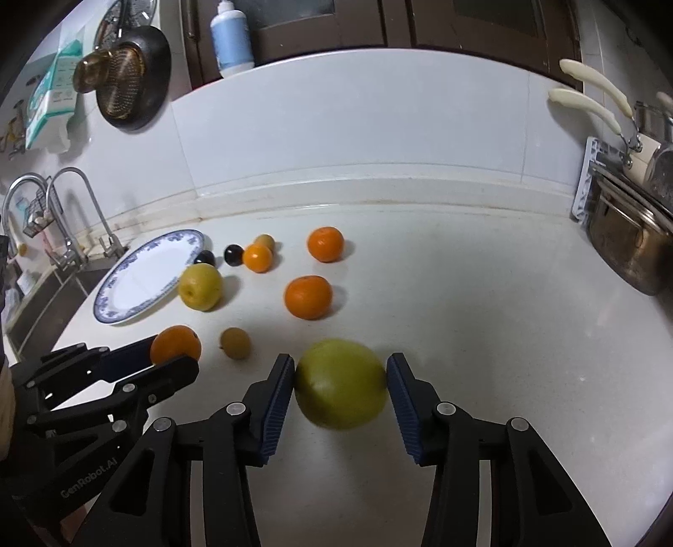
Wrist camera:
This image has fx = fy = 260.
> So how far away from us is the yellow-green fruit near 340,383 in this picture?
10.8 centimeters
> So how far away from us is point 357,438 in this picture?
14.7 centimeters
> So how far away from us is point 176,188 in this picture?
41.8 centimeters
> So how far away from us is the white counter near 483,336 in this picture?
19.2 centimeters
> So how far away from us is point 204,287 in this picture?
23.0 centimeters
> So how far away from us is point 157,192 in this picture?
42.3 centimeters
